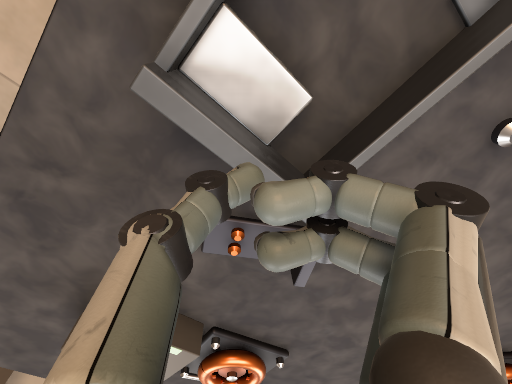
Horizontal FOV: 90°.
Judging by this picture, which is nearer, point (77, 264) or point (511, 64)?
point (511, 64)

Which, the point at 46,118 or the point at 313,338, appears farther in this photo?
the point at 313,338

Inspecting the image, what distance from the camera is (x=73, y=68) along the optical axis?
8.39 inches

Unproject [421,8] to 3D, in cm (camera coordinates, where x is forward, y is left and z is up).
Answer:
(20.2, -13.1, 14.5)

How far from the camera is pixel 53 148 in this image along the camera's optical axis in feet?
0.815

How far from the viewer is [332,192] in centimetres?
8.6

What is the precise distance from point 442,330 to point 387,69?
0.792 feet

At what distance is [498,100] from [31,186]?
476mm

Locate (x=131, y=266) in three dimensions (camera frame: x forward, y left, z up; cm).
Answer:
(6.7, 3.3, -2.0)

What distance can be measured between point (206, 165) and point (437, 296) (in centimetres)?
24.0

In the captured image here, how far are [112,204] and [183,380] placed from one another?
430 millimetres

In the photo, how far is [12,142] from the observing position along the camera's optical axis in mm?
243

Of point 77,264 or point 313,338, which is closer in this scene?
point 77,264

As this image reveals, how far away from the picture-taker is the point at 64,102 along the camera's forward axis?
22.7cm

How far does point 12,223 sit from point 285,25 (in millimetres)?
358

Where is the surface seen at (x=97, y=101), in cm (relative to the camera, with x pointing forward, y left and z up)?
(22.8, 14.1, 8.1)

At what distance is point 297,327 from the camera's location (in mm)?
431

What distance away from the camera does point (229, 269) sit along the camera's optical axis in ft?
1.145

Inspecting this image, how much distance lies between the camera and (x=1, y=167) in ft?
0.840

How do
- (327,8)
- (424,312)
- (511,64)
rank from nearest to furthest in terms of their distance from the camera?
(424,312) → (327,8) → (511,64)

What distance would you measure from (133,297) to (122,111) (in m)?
0.220

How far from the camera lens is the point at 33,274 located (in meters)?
0.337

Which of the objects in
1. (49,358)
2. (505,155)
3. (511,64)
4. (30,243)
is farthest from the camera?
(49,358)
